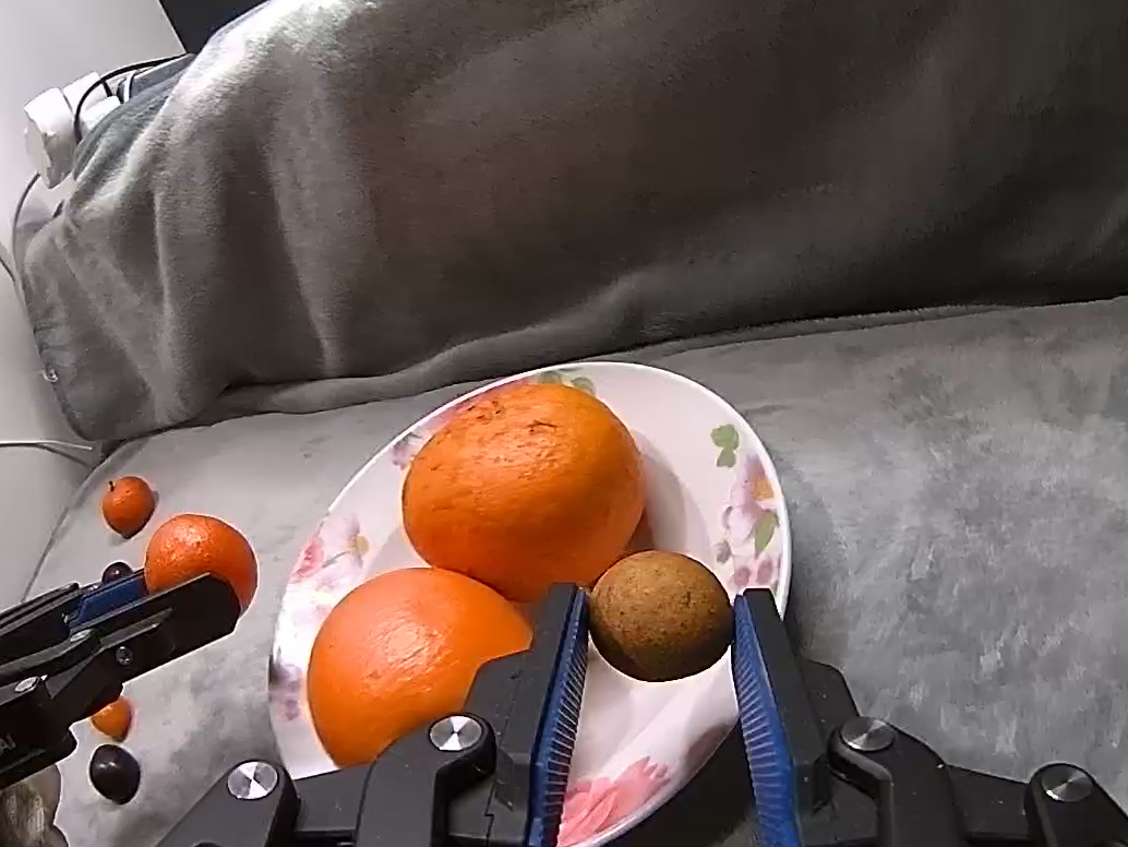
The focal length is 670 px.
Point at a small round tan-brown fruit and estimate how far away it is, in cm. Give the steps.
Position in the image: (661, 611)
Edges: (662, 551), (662, 680)
Apparent size = 680 - 551 = 129 px
Physical size ≈ 2.4 cm
Depth = focal length · physical size / apparent size = 670 · 2.4 / 129 = 12.5 cm
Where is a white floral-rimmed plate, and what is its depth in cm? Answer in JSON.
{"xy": [716, 502], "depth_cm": 19.7}
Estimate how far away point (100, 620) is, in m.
0.13
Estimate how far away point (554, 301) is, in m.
0.30
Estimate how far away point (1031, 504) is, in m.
0.18
